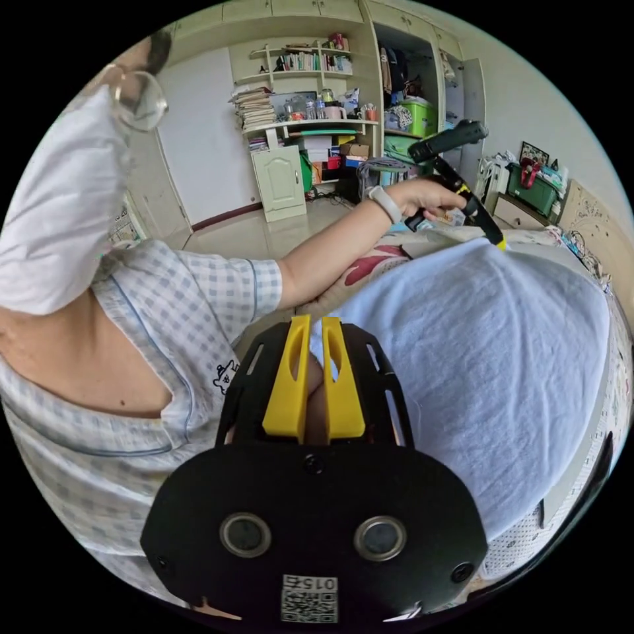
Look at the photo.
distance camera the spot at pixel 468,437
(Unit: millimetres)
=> Looks like 120 mm.
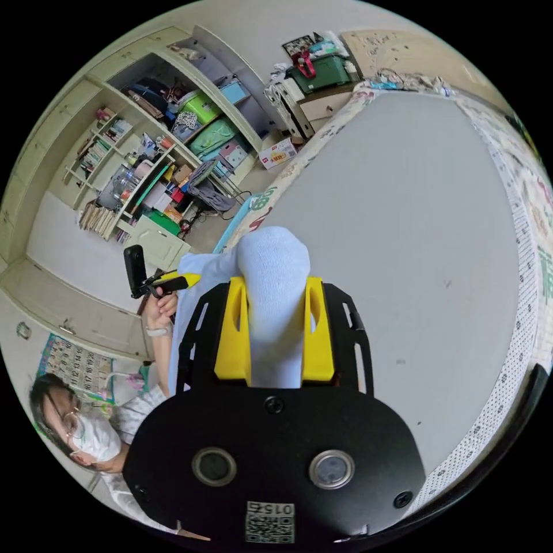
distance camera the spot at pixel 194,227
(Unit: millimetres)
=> Looks like 2336 mm.
